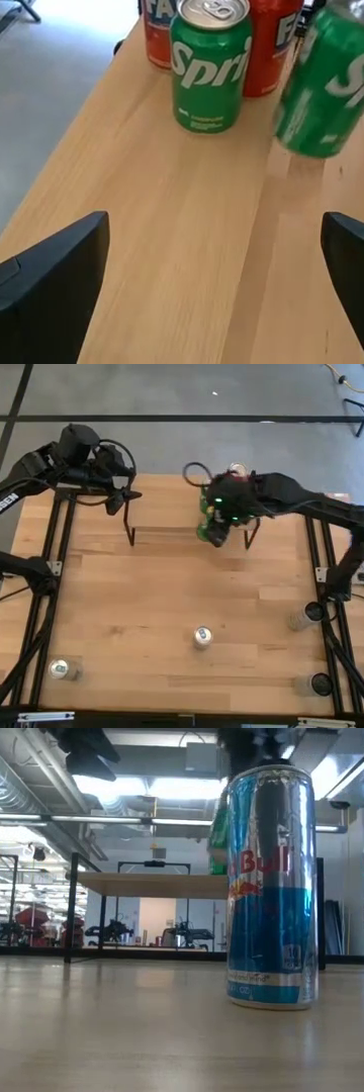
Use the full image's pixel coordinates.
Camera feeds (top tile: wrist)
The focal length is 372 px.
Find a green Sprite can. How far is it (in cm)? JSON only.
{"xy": [209, 61], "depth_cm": 28.4}
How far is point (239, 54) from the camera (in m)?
0.29
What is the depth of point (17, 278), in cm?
6.5
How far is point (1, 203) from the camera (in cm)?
139.7
